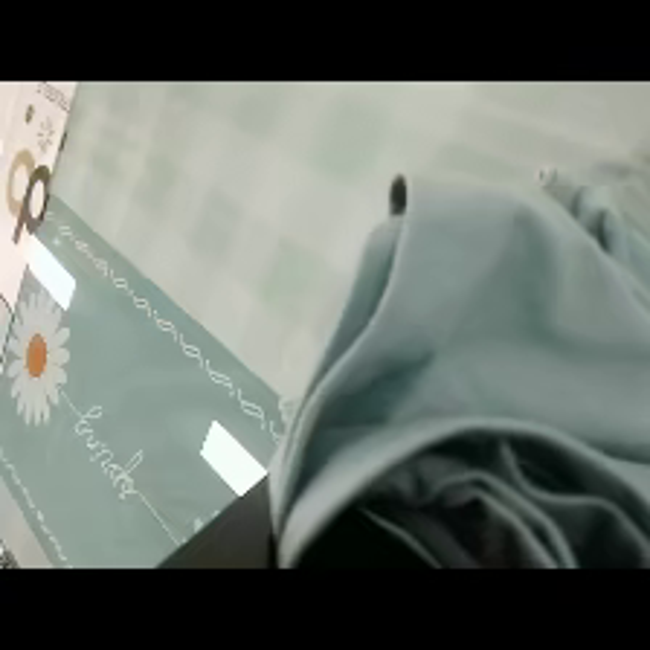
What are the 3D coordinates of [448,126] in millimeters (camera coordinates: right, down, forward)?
(75, -106, 299)

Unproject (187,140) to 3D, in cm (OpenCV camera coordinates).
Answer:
(-6.3, -14.6, 44.1)

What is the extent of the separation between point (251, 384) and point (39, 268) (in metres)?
0.322

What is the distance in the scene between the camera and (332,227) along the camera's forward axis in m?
0.349

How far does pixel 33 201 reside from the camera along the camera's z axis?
630 millimetres

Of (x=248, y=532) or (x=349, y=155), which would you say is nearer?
(x=248, y=532)

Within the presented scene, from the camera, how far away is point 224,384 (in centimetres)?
41.5

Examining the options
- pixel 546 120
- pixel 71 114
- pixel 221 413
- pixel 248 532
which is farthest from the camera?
pixel 71 114

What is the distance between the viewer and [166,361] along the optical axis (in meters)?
0.462

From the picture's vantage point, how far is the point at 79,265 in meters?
0.560

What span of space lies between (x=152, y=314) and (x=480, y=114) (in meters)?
0.270

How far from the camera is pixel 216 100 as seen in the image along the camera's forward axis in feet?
1.367

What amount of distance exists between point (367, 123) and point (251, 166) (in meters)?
0.089

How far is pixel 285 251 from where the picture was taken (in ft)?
1.232

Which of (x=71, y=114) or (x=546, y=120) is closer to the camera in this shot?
(x=546, y=120)

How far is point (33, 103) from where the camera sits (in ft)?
2.069

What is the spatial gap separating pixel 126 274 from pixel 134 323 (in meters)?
0.040

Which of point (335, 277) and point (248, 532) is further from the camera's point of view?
point (335, 277)

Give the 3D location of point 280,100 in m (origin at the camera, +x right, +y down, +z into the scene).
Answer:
(-0.001, -0.147, 0.376)

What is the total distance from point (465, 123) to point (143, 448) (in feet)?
1.019

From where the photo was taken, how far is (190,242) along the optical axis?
1.450 feet

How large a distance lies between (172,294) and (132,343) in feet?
0.204

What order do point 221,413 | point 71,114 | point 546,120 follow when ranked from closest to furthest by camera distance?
point 546,120
point 221,413
point 71,114
